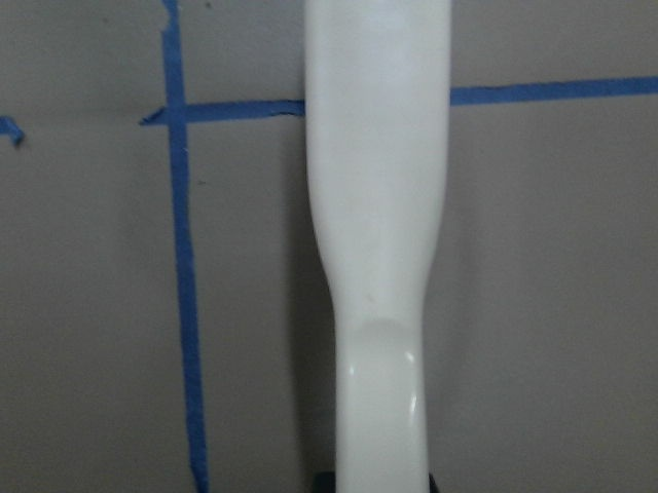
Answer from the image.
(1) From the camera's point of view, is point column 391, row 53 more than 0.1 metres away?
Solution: yes
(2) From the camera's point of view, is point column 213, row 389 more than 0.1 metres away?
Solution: yes
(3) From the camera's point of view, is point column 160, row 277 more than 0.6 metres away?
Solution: no
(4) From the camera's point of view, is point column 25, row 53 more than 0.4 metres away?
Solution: no
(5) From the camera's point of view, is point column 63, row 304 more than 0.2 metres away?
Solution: yes
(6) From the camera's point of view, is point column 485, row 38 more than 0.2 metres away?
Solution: yes
